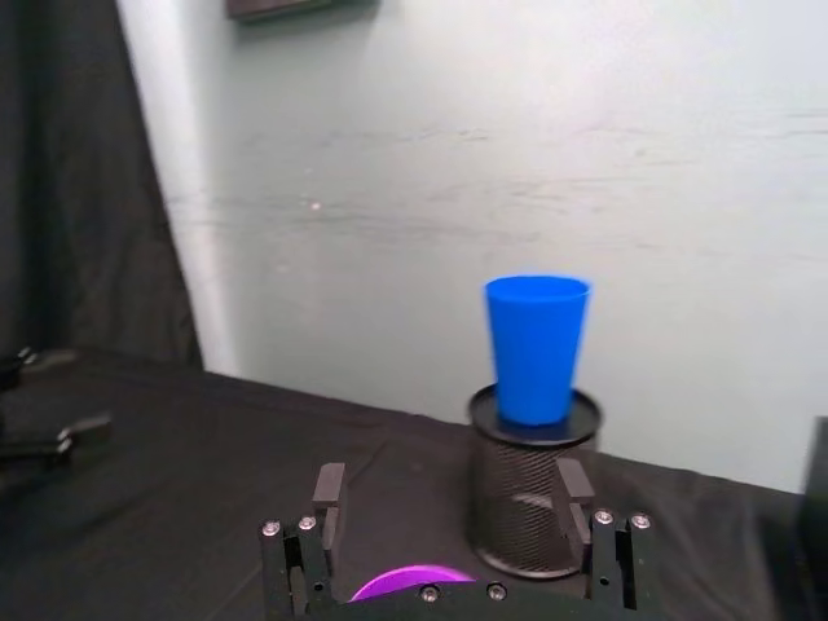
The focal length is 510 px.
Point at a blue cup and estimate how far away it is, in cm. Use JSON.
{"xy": [536, 311], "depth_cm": 28.0}
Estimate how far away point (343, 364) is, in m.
0.936
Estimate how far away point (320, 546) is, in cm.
13.1
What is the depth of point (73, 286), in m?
0.816
